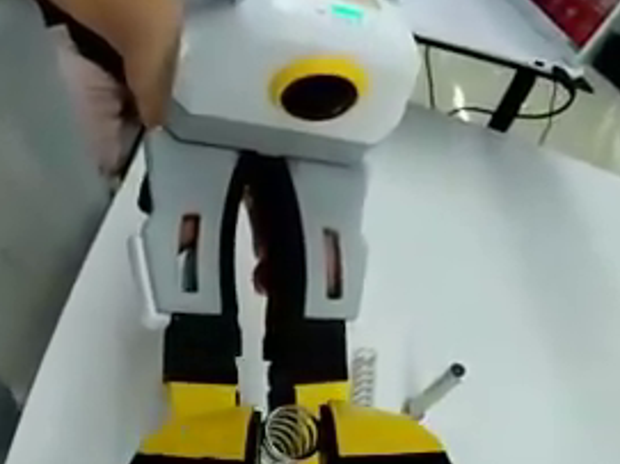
* **true distance the point at <433, 225> to the point at <438, 72> (metres):** 2.38
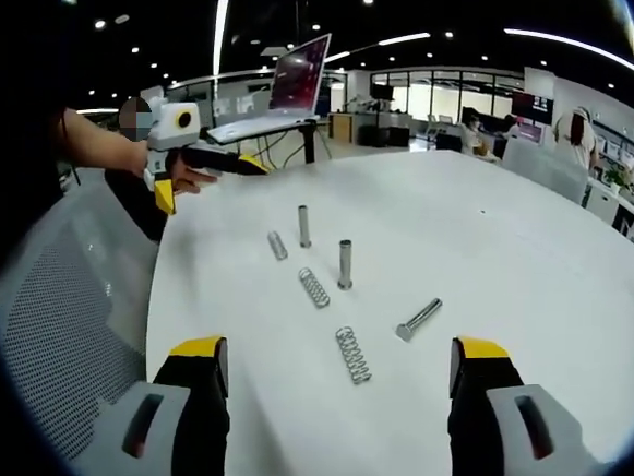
* **true distance the point at <331, 135> to the point at <278, 212> (metres):** 5.04
